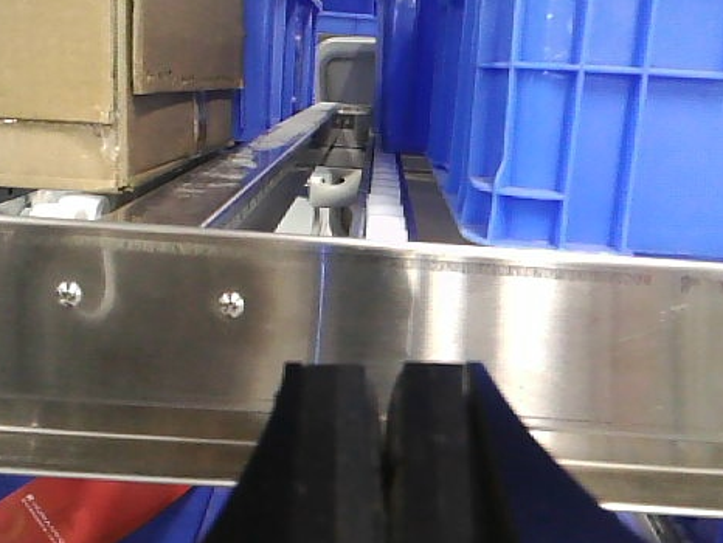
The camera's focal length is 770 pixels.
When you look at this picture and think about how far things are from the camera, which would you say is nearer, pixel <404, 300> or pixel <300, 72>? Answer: Pixel <404, 300>.
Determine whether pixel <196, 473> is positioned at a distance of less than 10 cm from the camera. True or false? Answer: False.
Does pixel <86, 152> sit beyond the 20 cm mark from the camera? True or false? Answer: True.
